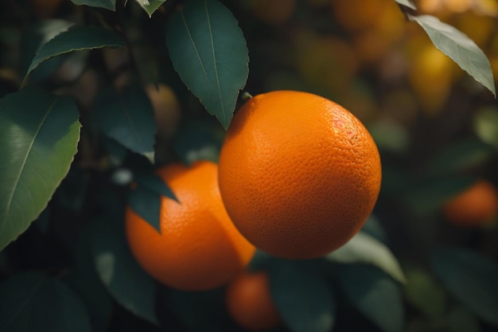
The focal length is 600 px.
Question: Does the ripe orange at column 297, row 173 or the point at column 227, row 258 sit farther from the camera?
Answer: The point at column 227, row 258

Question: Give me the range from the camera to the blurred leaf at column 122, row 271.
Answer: 32.8 cm

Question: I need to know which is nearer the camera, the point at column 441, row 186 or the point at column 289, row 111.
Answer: The point at column 289, row 111

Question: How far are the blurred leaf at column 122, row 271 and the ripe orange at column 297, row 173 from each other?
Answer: 12.3 cm

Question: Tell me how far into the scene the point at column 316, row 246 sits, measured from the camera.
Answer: 27.6 cm

